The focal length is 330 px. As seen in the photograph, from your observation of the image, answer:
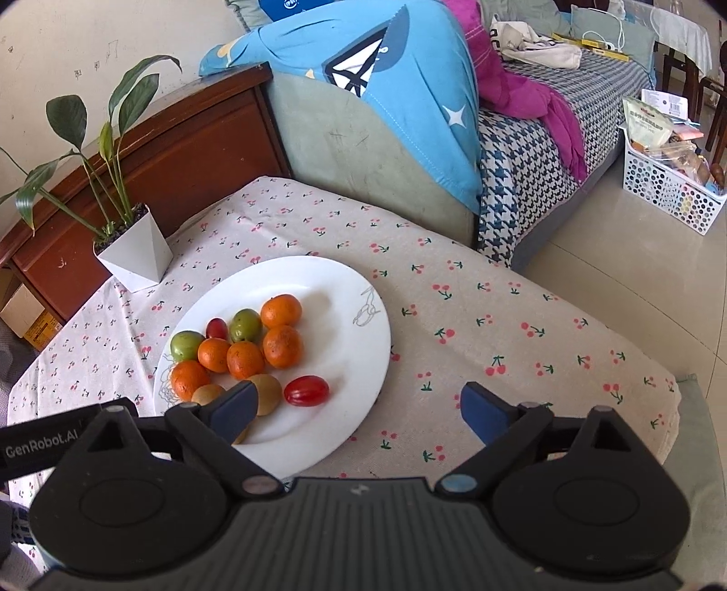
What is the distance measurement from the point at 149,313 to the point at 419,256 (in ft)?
0.986

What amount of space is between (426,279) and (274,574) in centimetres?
25.6

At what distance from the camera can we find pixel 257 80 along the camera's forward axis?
1.292 ft

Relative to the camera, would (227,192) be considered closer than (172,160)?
No

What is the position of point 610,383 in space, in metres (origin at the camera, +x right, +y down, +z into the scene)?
(0.175, 0.054, 0.182)

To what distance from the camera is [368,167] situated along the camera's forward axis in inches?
15.22

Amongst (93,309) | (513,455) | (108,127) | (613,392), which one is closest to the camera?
(513,455)

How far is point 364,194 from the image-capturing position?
16.90 inches

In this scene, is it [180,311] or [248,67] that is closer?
[180,311]

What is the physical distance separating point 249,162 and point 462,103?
34.1cm

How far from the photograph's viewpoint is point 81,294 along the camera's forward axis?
14.87 inches

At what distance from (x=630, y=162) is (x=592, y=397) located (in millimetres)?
985

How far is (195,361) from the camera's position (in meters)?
0.240

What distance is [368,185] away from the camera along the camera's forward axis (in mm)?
410

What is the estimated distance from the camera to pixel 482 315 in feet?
0.797

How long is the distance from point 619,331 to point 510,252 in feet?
1.209

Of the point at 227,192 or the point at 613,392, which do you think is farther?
the point at 227,192

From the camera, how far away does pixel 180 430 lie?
7.1 centimetres

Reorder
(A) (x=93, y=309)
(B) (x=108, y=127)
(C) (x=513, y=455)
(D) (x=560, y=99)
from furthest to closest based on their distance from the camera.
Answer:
(D) (x=560, y=99), (A) (x=93, y=309), (B) (x=108, y=127), (C) (x=513, y=455)

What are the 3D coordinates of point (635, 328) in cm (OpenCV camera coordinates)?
(57.5, 4.5, 52.6)

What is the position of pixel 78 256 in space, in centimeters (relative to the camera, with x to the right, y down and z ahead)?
(-39.3, -7.0, 35.3)

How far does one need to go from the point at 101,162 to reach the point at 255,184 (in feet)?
0.788

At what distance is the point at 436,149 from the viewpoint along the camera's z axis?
0.965 ft
